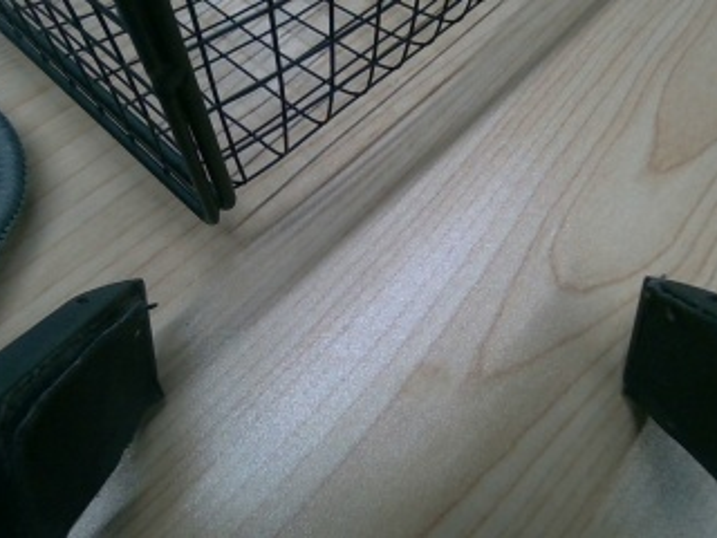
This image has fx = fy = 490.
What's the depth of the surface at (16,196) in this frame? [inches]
4.0
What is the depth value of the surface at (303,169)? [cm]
11.8
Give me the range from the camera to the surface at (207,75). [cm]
12.3
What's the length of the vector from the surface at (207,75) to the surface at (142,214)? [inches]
1.6
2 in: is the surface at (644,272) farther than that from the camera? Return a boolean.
true
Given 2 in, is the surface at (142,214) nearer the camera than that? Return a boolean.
false
